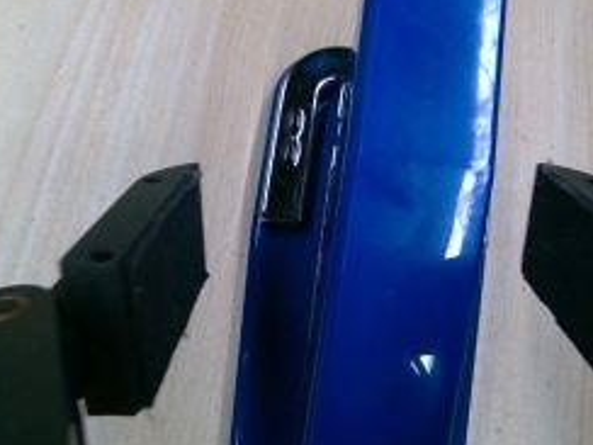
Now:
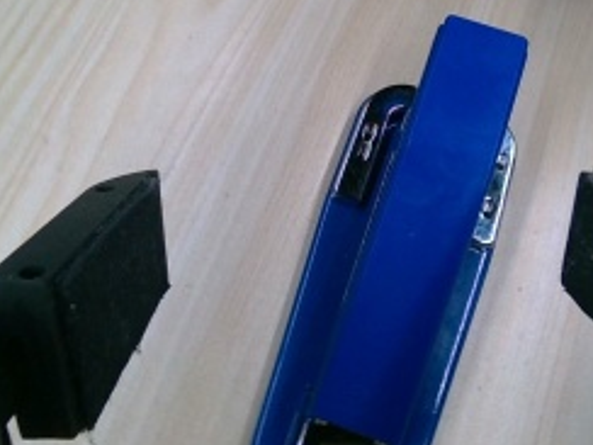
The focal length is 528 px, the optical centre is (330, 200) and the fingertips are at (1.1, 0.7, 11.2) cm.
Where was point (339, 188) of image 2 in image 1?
[268, 207]
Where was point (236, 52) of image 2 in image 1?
[93, 37]
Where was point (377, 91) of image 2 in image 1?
[296, 61]
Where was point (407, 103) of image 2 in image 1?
[339, 73]
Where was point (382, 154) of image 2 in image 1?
[318, 152]
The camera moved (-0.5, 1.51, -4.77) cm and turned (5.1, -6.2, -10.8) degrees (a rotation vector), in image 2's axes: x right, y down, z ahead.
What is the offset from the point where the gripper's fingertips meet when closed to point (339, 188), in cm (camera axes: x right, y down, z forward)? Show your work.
In image 1: (268, 207)
Lens distortion: small
Without the rotation = (268, 207) rotated by (-5.1, 6.2, 10.8) degrees = (320, 247)
Disparity in y = 247 − 188 = 59 px
Pixels from centre = 247 − 200 = 47 px
Depth = (focal length × move down − pixels from centre × move ahead) / disparity = (528 × 1.51 − 47 × (-4.77)) / 59 = (797.28 − (-224.19)) / 59 = 1021.47 / 59 = 17.3 cm
Right of the camera = (x − centre x) × depth / focal length = (339 − 330) × 17.3 / 528 = 0.3 cm
Down from the camera = (y − centre y) × depth / focal length = (188 − 200) × 17.3 / 528 = -0.4 cm
From the fingertips = (right, down, depth) − fingertips = (0.3, -0.4, 17.3) − (1.1, 0.7, 11.2) = (-0.8, -1.1, 6.1) cm
Between the fingers? no
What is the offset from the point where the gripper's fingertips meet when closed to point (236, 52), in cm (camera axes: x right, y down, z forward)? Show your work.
In image 1: (93, 37)
Lens distortion: small
Without the rotation = (93, 37) rotated by (-5.1, 6.2, 10.8) degrees = (191, 59)
Disparity in x = 191 − 236 = -45 px
Pixels from centre = 191 − 330 = -139 px
Depth = (focal length × move right − pixels from centre × move ahead) / disparity = (528 × (-0.5) − (-139) × (-4.77)) / (-45) = (-264 − 663.03) / (-45) = -927.03 / (-45) = 20.6 cm
Right of the camera = (x − centre x) × depth / focal length = (236 − 330) × 20.6 / 528 = -3.7 cm
Down from the camera = (y − centre y) × depth / focal length = (52 − 200) × 20.6 / 528 = -5.8 cm
From the fingertips = (right, down, depth) − fingertips = (-3.7, -5.8, 20.6) − (1.1, 0.7, 11.2) = (-4.8, -6.5, 9.4) cm
Between the fingers? no
